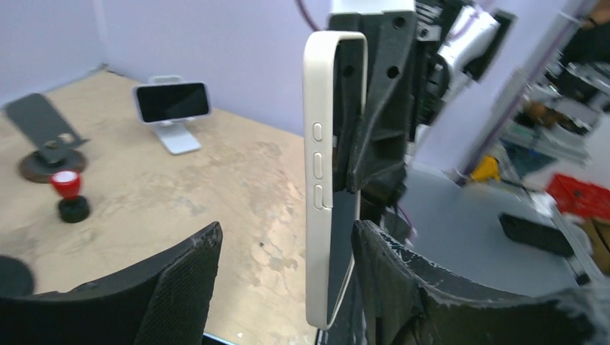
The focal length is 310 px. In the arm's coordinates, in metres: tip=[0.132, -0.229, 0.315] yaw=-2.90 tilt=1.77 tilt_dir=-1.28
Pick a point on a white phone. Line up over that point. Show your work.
White phone: pixel (329, 256)
Going straight down, the gripper lands at: (293, 227)
Gap right in the image: about 0.018 m
Gap up in the image: about -0.010 m
Image right, in the arm's axes = (cos(yaw), sin(yaw)) = (cos(-2.90), sin(-2.90)) = (-0.971, -0.239)
Image up, in the arm's axes = (-sin(yaw), cos(yaw)) = (0.239, -0.971)
Move = gap right * image right + gap up * image up = 0.018 * (-0.971, -0.239) + (-0.010) * (0.239, -0.971) = (-0.020, 0.005) m
New position = tip + move = (0.132, -0.229) + (-0.020, 0.005) = (0.112, -0.224) m
Length of the move = sqrt((-0.020)^2 + 0.005^2) = 0.021 m
Lined up before the move (within 0.02 m)? 0.021 >= 0.02, so no
